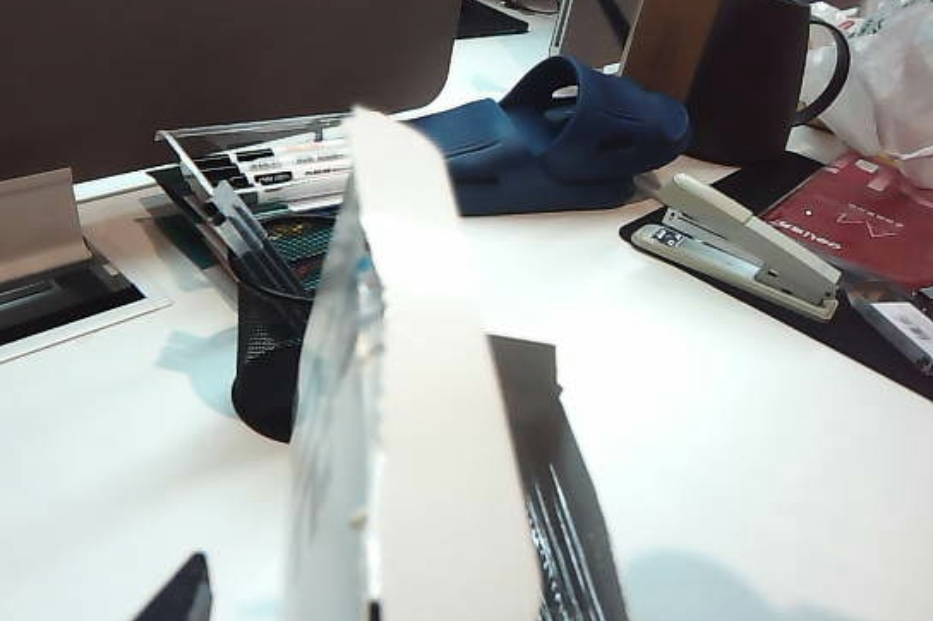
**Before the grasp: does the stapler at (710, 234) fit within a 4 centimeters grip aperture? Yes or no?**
No

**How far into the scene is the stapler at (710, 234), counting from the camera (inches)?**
Approximately 25.5 inches

